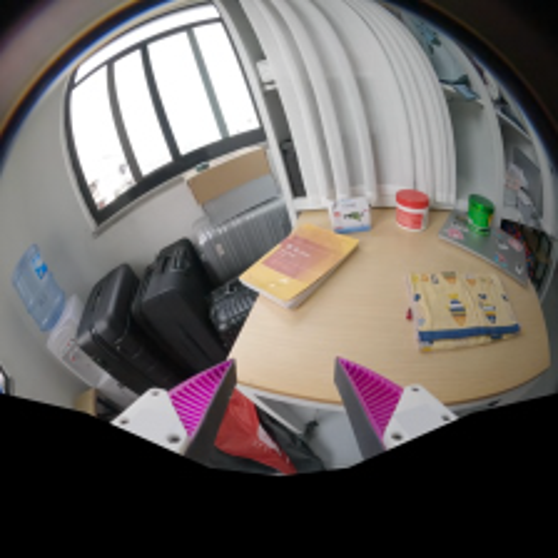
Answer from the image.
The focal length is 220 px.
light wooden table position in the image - (349, 325)
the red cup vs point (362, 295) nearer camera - point (362, 295)
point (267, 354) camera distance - 342 millimetres
